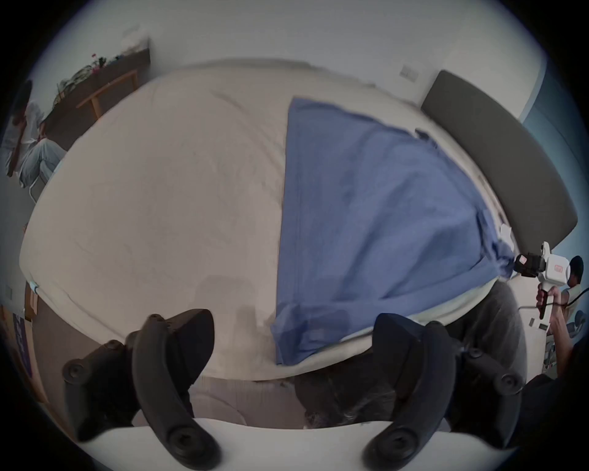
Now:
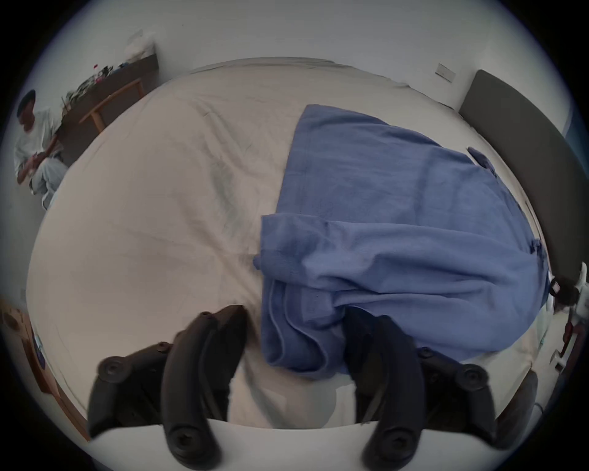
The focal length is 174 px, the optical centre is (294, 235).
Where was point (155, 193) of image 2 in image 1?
[213, 136]
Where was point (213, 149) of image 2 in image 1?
[243, 121]
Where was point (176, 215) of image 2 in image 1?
[232, 144]
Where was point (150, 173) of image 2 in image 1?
[203, 129]
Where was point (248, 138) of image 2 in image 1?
[261, 117]
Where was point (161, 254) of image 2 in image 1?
[227, 156]
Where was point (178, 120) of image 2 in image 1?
[206, 105]
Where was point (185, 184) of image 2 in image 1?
[233, 133]
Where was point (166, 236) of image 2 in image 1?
[229, 151]
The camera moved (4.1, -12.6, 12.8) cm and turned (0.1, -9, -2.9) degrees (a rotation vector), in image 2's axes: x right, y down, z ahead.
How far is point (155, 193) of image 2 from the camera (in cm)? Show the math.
Match in image 1: (213, 136)
Lens distortion: too large to triangulate
Depth ≈ 12.2 cm
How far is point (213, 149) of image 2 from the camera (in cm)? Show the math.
Match in image 1: (243, 121)
Lens distortion: too large to triangulate
Depth ≈ 15.0 cm
